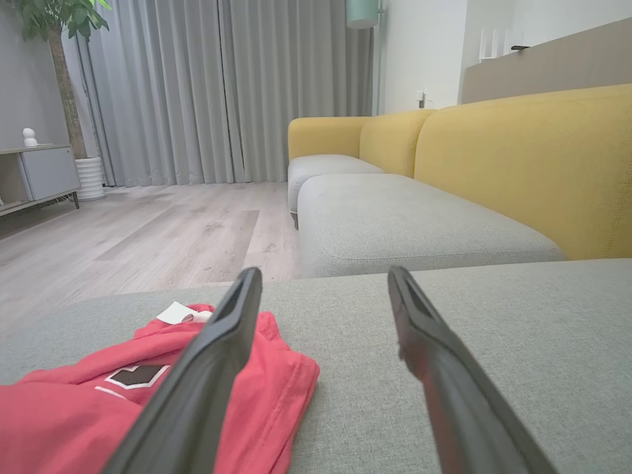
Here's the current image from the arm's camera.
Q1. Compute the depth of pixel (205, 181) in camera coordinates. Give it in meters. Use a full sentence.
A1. In camera coordinates, pixel (205, 181) has a depth of 3.59 m.

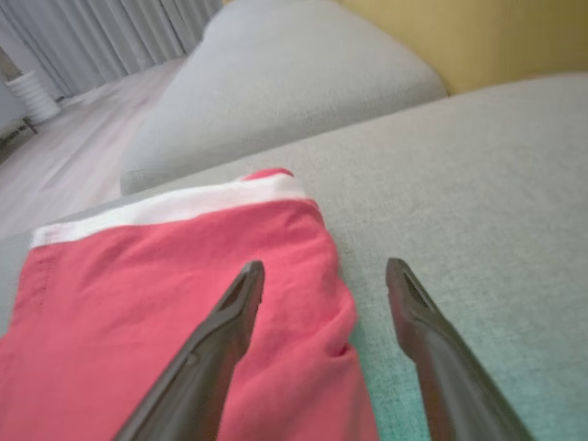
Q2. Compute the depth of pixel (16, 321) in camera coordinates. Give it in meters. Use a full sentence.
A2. In camera coordinates, pixel (16, 321) has a depth of 0.15 m.

